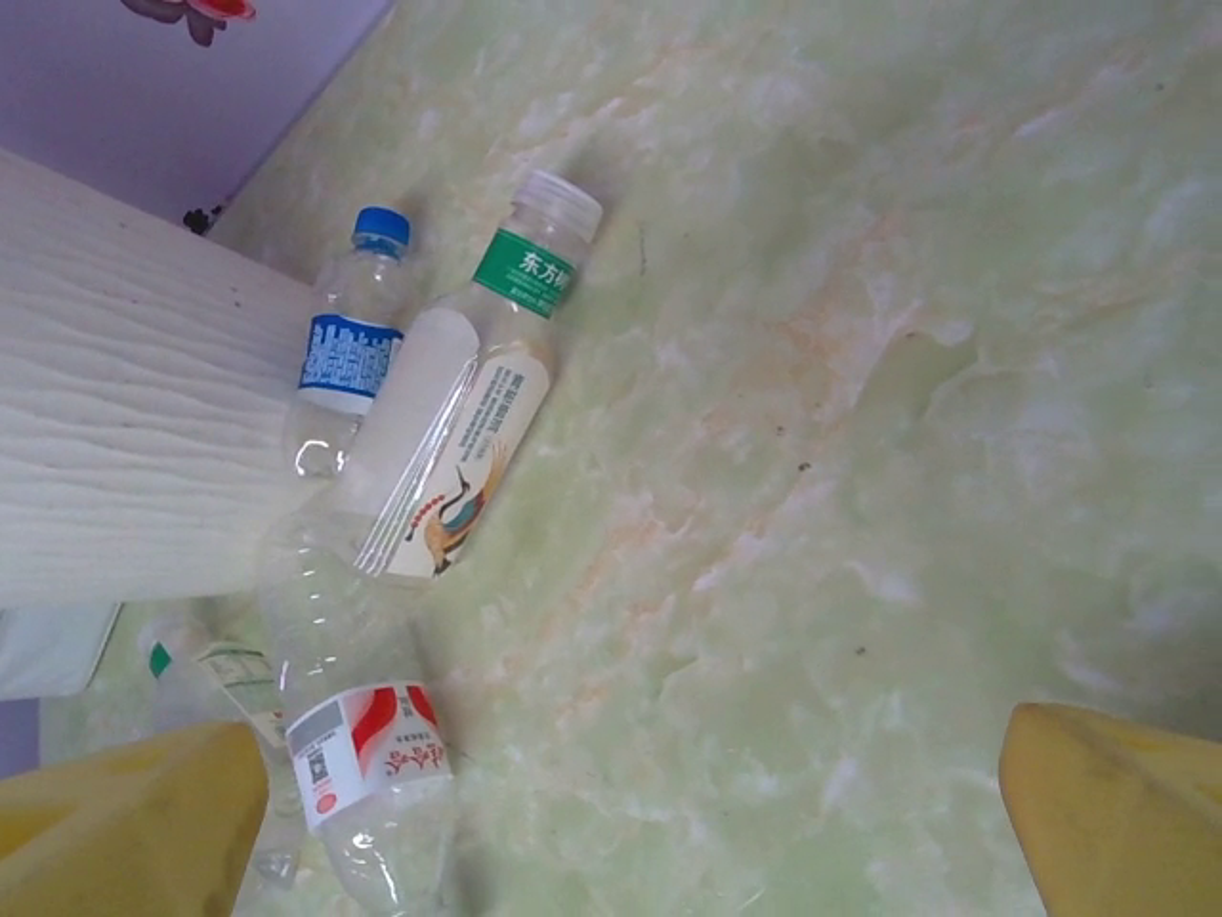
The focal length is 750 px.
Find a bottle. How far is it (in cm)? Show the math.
Pixel: (354, 335)
Edge pixels: (324, 476), (380, 208)
Span in pixels = sqrt((380 - 324)^2 + (476 - 208)^2) = 274 px
Actual span ≈ 15.5 cm
Distance from the camera = focal length * actual span / span in pixels = 750 * 15.5 / 274 = 42.4 cm
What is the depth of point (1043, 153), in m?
0.255
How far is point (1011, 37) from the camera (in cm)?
26.7
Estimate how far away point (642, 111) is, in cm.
36.5
